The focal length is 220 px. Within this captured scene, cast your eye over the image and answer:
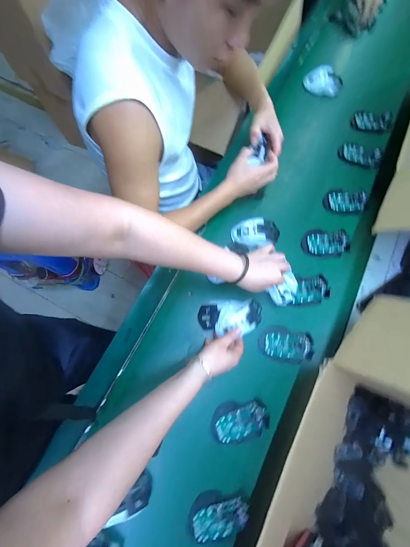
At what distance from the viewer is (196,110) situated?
0.643m

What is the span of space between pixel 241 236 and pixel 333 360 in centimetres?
31.6

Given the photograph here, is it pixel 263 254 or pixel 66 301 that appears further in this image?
pixel 66 301

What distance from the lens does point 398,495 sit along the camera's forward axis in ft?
1.290

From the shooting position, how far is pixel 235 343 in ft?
1.485

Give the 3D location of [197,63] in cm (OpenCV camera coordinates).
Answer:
(-1.1, -33.8, 35.8)

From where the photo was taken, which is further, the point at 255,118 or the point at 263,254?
the point at 255,118

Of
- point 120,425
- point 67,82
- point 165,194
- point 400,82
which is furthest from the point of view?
point 67,82

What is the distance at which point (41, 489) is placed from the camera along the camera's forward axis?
0.230m

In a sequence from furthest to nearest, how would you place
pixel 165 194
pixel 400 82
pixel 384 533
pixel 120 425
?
pixel 400 82 → pixel 165 194 → pixel 384 533 → pixel 120 425

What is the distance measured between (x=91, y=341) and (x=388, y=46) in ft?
5.649

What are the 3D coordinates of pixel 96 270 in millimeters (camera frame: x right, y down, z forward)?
(-592, -16, 1210)

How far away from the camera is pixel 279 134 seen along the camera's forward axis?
51.1 centimetres

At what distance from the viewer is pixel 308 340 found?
485 millimetres

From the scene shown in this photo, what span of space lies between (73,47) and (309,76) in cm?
80.9

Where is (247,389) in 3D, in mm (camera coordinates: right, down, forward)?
(90, 241, 463)

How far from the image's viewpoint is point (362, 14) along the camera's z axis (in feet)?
2.463

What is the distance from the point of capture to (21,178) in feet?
0.646

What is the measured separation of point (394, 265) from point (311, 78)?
2.039 ft

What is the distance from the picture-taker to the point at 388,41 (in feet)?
3.290

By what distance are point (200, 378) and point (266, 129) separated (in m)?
0.541

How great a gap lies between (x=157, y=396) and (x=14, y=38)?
1505 mm

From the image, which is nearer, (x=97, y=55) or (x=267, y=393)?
(x=97, y=55)
